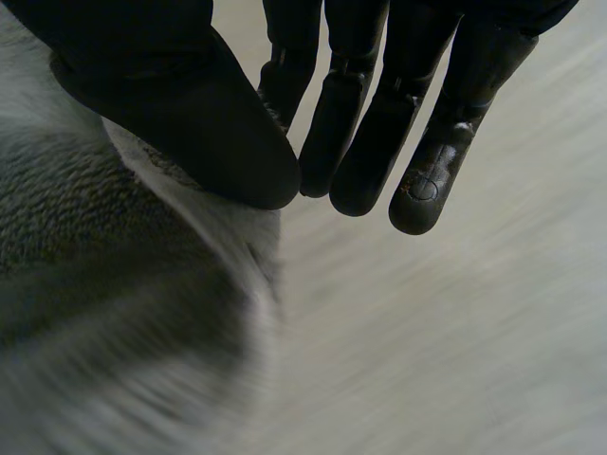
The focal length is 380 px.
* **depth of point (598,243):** 20.2 inches
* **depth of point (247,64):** 26.1 inches
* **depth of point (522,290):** 20.3 inches
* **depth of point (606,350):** 19.0 inches
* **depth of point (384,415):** 19.7 inches
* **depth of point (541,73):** 23.0 inches
